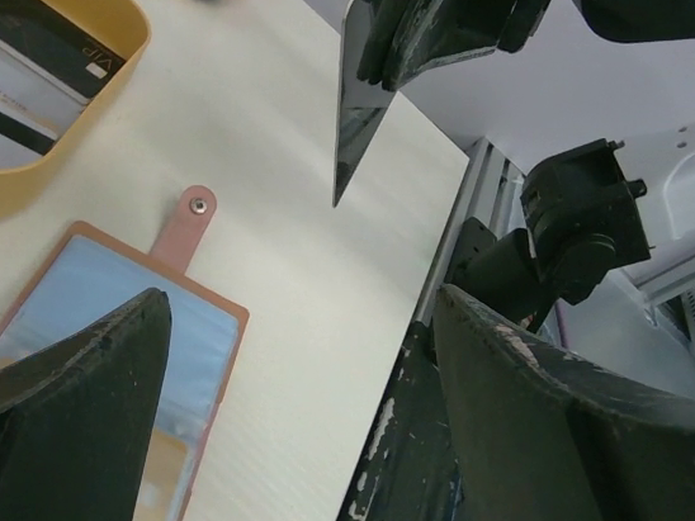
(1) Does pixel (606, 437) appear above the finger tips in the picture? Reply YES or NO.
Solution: NO
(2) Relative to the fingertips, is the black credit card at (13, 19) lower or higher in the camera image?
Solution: higher
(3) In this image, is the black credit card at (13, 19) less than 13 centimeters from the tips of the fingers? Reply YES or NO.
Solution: NO
